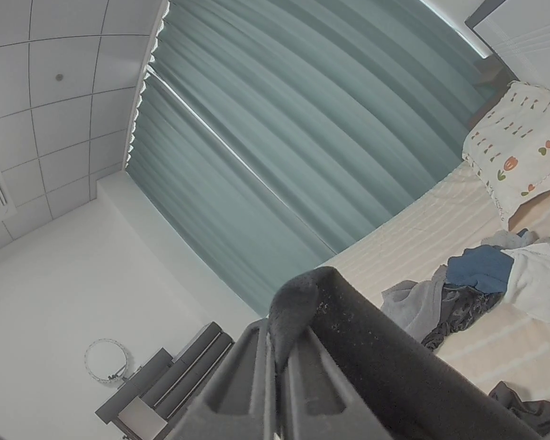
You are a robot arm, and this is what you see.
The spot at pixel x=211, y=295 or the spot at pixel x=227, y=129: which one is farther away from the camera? The more distant is the spot at pixel x=211, y=295.
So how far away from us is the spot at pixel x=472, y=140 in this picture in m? The depth is 0.84 metres.
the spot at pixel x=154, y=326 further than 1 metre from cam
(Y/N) Y
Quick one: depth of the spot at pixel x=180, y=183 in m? 2.65 metres from the camera.
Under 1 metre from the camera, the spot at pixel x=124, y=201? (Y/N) N
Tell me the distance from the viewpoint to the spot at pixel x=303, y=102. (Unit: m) I'd estimate 1.57 metres.
